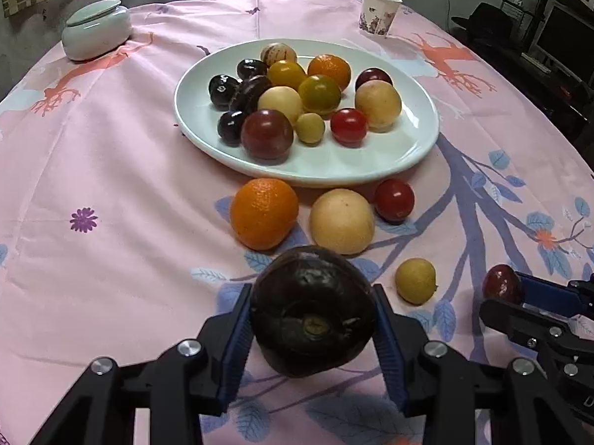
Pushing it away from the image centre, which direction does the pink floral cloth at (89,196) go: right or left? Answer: left
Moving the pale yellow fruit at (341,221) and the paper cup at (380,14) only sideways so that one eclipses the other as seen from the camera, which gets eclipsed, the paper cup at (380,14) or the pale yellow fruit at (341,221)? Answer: the paper cup
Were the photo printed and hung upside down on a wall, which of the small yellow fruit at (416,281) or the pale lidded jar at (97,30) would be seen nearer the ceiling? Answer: the small yellow fruit
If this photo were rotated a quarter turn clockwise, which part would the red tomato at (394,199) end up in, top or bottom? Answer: bottom
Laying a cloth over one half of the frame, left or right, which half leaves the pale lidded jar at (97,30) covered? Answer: left
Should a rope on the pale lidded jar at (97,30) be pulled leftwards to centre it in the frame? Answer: no
